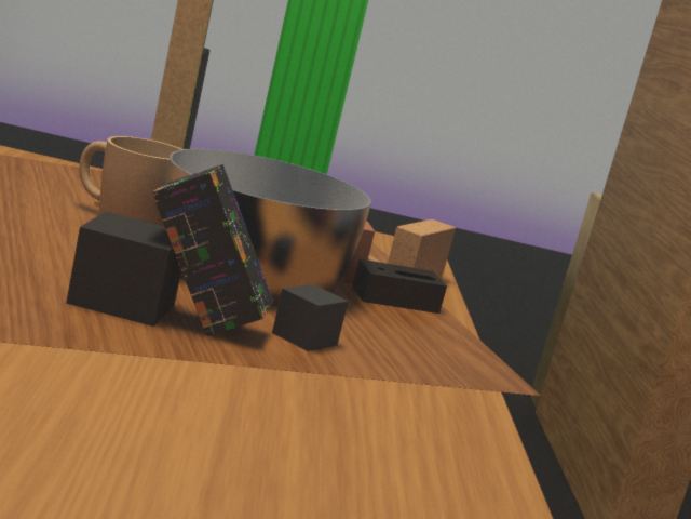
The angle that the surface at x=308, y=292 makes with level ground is 0°.
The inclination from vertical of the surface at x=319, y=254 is 7°.
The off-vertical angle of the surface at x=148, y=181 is 2°.
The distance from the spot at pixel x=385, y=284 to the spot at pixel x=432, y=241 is 10.4 centimeters.
